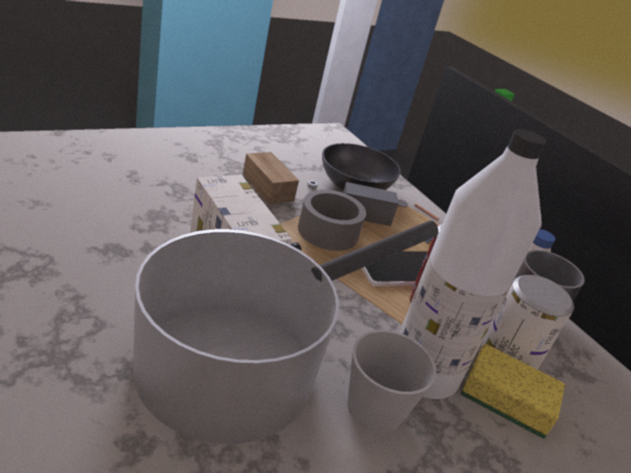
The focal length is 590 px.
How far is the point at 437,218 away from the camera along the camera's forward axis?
102.4cm

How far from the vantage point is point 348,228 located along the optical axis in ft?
2.825

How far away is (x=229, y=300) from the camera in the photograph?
71.4cm

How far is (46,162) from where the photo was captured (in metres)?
0.909

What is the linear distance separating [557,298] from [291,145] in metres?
0.615

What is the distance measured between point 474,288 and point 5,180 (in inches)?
26.36

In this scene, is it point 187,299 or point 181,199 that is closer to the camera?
point 187,299

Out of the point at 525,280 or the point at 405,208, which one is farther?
the point at 405,208

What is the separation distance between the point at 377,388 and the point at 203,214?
0.348 m

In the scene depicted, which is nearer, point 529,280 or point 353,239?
point 529,280

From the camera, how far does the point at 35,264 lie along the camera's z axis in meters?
0.716

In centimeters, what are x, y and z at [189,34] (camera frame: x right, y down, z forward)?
(-52.8, -85.0, 247.7)

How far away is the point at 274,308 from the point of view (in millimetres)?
707

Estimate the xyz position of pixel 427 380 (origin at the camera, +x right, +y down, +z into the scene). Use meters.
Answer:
(0.115, 0.148, 0.606)

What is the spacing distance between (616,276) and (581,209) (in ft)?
0.458

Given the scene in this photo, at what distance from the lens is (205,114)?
8.969ft

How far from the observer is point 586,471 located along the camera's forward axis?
0.635 meters
